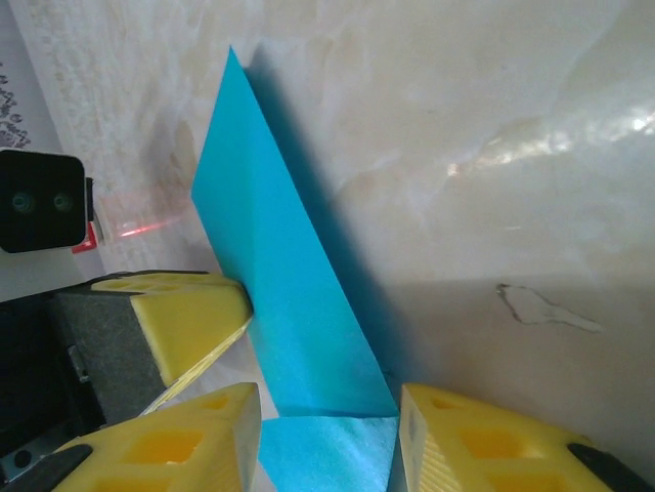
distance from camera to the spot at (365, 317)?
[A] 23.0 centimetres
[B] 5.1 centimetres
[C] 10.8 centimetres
[C]
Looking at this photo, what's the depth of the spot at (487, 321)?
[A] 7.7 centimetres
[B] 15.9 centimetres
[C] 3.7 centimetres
[A]
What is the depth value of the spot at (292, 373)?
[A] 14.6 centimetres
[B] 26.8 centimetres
[A]
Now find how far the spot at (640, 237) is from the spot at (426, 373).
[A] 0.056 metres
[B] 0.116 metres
[A]
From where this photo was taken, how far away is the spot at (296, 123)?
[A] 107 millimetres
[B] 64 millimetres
[A]
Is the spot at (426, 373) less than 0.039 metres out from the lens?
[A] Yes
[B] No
[B]
